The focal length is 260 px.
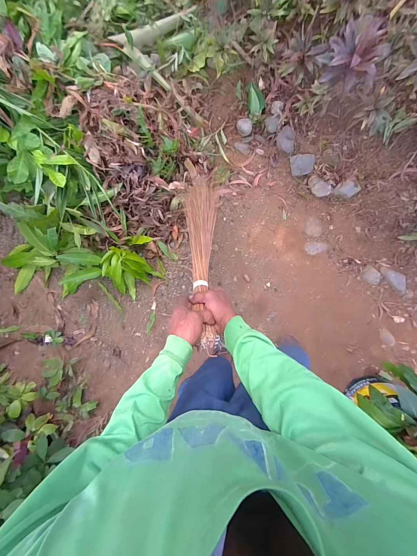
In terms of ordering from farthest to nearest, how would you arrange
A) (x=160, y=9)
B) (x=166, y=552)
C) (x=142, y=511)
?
(x=160, y=9), (x=142, y=511), (x=166, y=552)

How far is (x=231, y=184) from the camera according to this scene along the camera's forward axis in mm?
1191

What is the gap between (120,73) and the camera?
0.986m

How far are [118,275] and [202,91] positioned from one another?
0.889m

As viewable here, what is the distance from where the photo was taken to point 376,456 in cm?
29.0

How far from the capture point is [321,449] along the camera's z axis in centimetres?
32.8

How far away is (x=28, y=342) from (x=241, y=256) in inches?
46.07

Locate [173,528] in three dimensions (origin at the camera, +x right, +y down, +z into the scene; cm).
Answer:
(-2.3, 16.2, 17.6)

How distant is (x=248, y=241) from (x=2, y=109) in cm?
106.8

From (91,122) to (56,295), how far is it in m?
0.828

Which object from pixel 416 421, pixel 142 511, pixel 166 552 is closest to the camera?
pixel 166 552

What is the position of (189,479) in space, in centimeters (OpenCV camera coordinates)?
(-1.5, 15.9, 21.3)

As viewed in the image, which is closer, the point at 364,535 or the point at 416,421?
the point at 364,535

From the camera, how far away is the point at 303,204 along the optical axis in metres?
1.197

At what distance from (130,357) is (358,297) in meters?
1.142

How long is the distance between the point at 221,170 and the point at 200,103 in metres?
0.305

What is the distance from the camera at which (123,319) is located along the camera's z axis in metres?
1.312

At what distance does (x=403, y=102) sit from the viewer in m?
0.930

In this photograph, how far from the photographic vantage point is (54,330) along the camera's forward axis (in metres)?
1.312

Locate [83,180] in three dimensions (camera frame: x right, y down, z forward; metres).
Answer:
(-0.484, -0.382, 0.985)

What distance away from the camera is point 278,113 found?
1069 mm

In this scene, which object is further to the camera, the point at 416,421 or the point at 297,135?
the point at 297,135

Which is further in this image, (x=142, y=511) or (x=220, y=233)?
(x=220, y=233)
